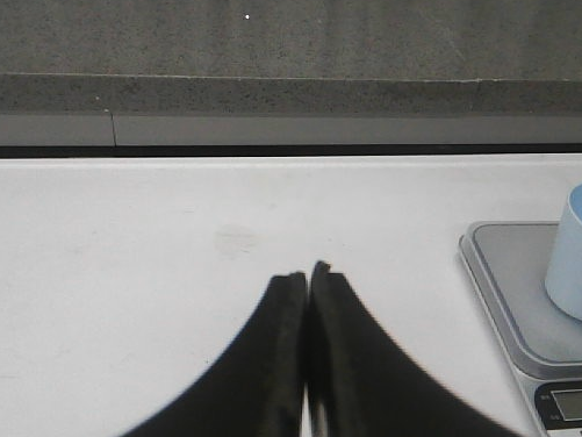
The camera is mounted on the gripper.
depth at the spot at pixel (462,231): 0.536 metres
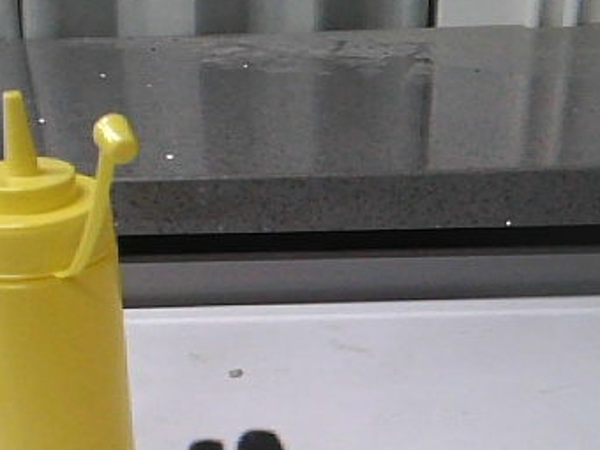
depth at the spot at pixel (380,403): 0.486 metres
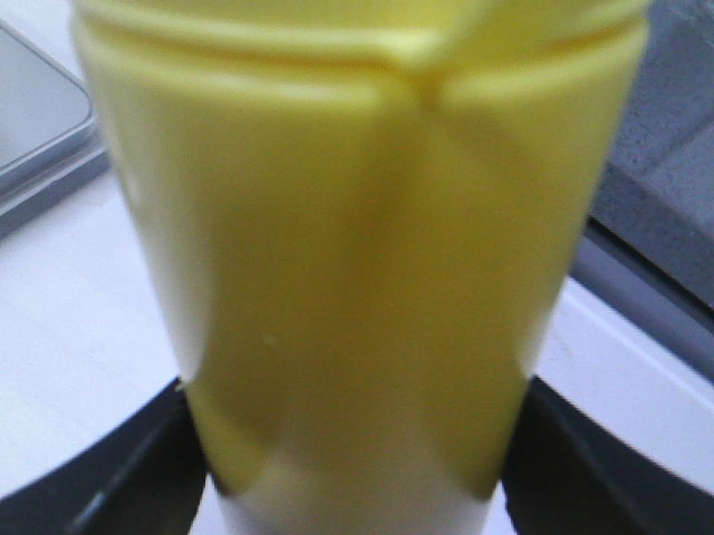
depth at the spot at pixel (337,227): 0.062 metres
